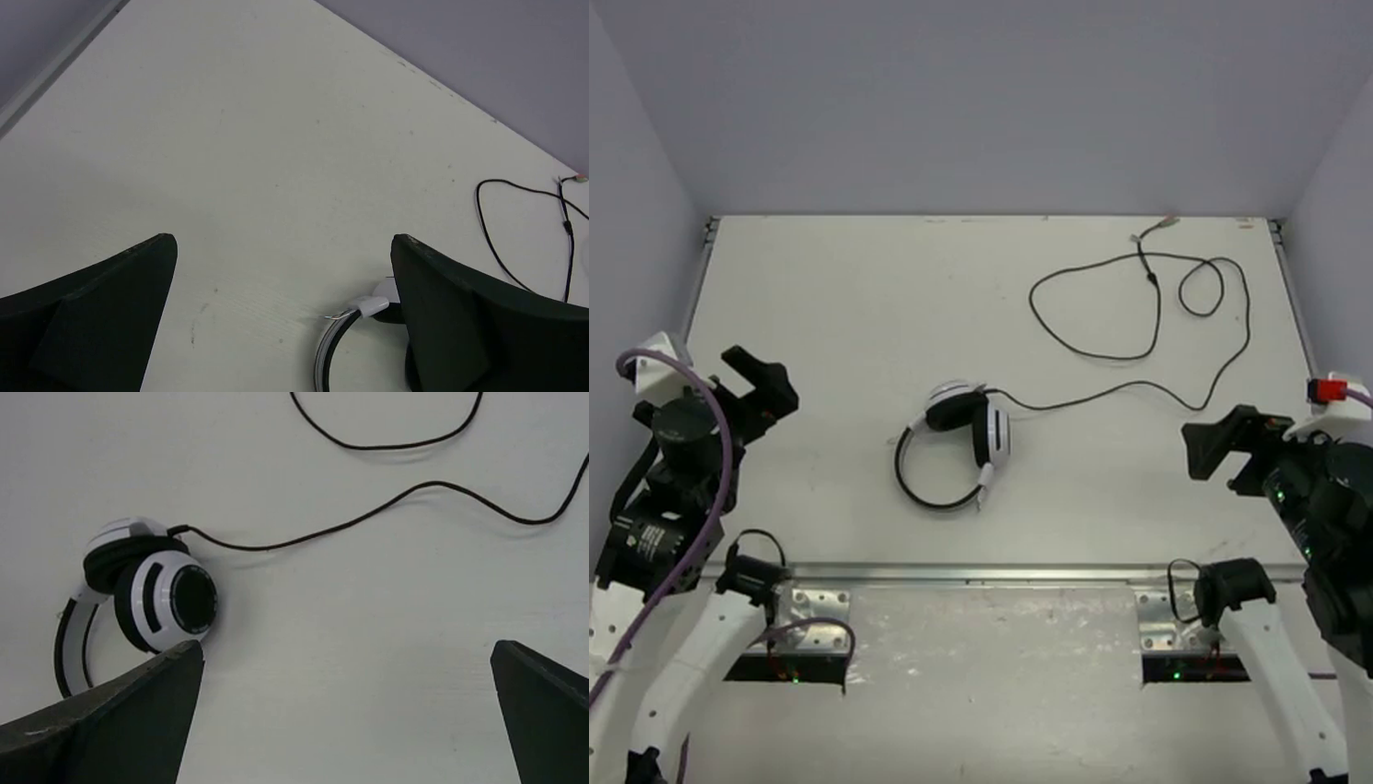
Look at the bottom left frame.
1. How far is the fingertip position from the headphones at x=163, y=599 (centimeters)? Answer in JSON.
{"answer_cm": 31.7}
